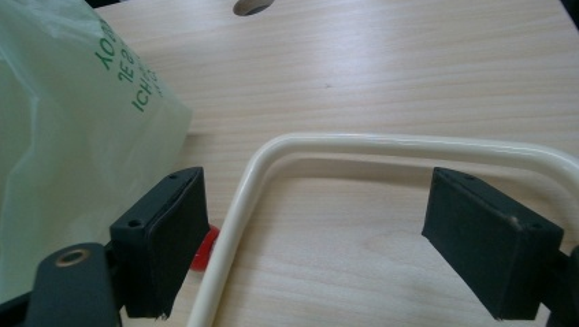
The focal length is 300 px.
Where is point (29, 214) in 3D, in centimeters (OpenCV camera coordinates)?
(-11.0, 2.1, 12.4)

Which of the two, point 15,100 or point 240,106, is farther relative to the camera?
point 240,106

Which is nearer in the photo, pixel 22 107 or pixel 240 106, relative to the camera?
pixel 22 107

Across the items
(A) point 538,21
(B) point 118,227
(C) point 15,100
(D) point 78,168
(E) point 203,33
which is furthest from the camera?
(E) point 203,33

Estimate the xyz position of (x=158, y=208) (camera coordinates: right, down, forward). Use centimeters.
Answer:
(-3.2, 1.1, 7.1)

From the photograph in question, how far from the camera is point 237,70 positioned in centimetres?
26.0

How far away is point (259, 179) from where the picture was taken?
16.8 centimetres

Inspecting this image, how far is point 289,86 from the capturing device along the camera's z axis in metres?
0.230

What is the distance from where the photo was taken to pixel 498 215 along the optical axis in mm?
70

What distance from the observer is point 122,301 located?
0.066m

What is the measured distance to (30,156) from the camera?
0.120m

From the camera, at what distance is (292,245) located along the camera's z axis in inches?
6.29

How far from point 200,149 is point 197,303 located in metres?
0.109

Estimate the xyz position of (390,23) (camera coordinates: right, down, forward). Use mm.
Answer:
(82, -113, 240)

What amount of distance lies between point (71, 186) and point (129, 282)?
0.323 feet

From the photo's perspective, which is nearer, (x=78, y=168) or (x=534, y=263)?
(x=534, y=263)

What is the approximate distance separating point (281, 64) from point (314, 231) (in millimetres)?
149

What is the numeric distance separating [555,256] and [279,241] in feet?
0.391

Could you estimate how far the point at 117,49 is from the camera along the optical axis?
150 millimetres

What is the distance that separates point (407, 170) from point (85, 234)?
16.8cm

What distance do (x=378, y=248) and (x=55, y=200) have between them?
6.01 inches

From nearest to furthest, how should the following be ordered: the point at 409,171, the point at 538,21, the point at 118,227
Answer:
1. the point at 118,227
2. the point at 409,171
3. the point at 538,21

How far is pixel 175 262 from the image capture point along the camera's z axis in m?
0.075
